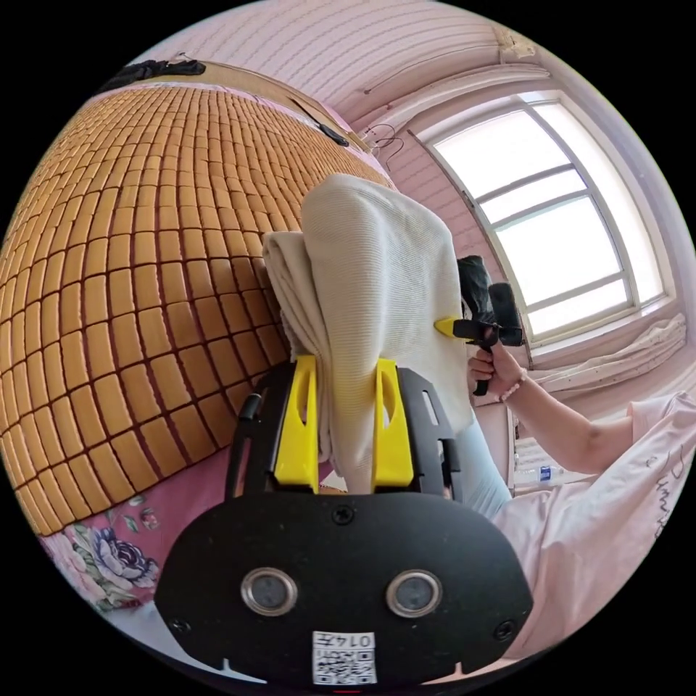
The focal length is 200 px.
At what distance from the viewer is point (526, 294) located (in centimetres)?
128.6

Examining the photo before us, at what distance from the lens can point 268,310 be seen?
191 millimetres

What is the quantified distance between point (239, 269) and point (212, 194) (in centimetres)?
12.0

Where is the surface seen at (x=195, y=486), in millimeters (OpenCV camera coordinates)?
(-111, 93, 101)

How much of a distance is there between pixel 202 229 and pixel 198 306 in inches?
3.55

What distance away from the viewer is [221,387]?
0.139m

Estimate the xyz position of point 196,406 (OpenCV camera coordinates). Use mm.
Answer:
(-112, 37, 121)

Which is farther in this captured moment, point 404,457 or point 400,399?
point 400,399

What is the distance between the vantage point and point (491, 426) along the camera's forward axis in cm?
115.9

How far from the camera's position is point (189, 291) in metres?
0.135

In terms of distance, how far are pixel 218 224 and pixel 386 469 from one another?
0.258 m

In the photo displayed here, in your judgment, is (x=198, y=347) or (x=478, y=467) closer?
(x=198, y=347)

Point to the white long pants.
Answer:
(370, 290)

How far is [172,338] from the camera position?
0.118m

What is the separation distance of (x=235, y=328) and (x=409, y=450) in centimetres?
16.3

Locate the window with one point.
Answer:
(558, 217)

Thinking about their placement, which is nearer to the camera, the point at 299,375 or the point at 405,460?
the point at 405,460

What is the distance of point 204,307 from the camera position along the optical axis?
0.143 metres

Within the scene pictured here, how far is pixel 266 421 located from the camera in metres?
0.077
